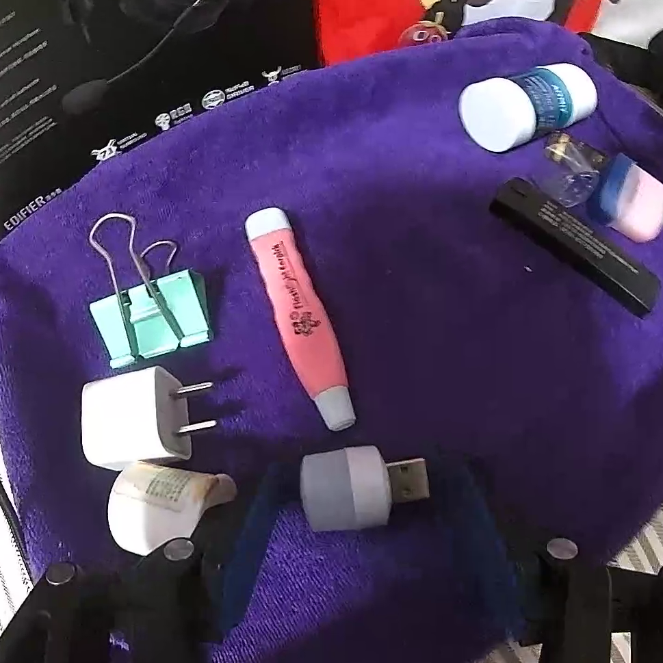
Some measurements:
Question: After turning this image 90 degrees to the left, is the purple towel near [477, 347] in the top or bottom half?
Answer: Top.

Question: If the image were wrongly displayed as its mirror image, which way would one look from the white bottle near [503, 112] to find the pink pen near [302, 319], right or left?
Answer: Right.

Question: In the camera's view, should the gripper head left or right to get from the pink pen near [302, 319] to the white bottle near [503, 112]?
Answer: Right.

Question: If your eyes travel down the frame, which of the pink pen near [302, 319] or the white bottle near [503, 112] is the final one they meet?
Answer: The pink pen.

